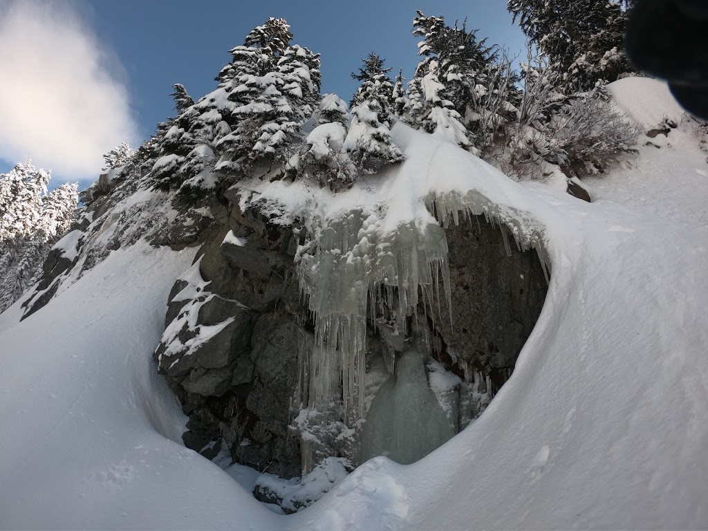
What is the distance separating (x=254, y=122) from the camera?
10.8m

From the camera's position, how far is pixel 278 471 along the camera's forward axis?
856 cm

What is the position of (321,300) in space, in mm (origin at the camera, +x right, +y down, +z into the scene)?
(-781, 831, 7965)

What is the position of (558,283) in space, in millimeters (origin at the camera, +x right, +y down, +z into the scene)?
(3679, 330, 6027)

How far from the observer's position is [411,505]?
4.53m

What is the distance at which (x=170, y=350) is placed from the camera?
887cm

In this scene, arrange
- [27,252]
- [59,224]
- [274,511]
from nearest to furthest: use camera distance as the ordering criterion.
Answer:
[274,511] → [27,252] → [59,224]

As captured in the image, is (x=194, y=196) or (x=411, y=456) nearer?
(x=411, y=456)

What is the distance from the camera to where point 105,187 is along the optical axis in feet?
67.5

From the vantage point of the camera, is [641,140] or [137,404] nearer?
[137,404]

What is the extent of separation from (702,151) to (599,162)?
328 centimetres

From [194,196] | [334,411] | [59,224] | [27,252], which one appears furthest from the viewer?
[59,224]

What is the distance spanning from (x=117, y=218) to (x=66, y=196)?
25888 mm

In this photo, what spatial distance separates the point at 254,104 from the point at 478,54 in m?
11.0

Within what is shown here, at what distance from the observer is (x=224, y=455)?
9.05 metres

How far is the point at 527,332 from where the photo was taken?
290 inches

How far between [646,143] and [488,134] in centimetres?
549

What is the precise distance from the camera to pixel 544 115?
13414 millimetres

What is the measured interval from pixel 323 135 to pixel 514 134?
24.2 ft

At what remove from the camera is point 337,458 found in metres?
8.12

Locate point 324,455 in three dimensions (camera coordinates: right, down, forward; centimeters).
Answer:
(-72, 467, 824)

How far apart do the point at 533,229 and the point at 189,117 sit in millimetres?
12349
